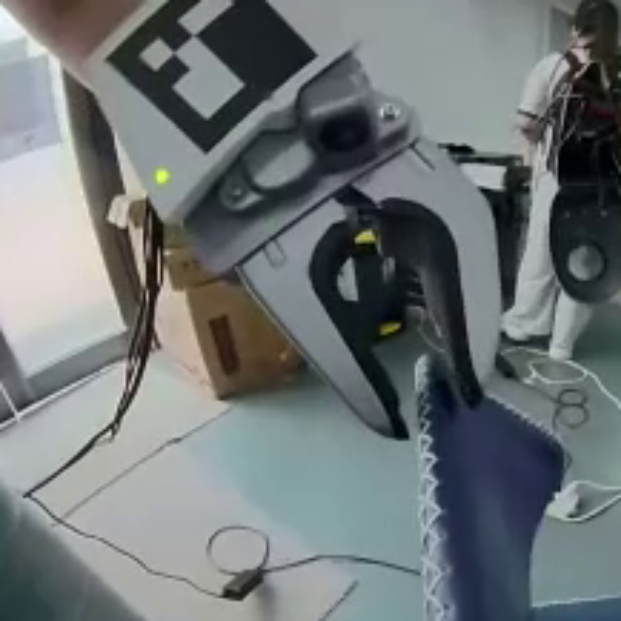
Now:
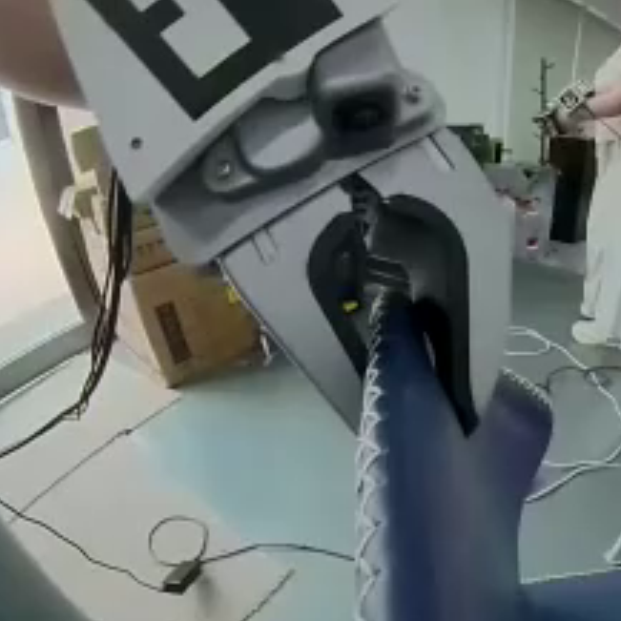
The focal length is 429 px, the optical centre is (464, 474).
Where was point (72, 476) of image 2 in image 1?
[121, 481]
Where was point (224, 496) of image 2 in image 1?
[281, 506]
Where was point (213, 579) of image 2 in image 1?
[275, 588]
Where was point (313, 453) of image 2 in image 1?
[364, 469]
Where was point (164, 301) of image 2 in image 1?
[217, 315]
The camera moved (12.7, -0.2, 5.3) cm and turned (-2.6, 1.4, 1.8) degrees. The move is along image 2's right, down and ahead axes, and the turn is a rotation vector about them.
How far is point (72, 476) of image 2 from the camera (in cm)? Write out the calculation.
Same point in image 1: (121, 481)
Lens distortion: too large to triangulate
Depth by eye ≈ 115.9 cm
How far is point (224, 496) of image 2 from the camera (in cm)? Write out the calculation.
Same point in image 1: (281, 506)
Lens distortion: too large to triangulate
Depth by eye ≈ 114.9 cm
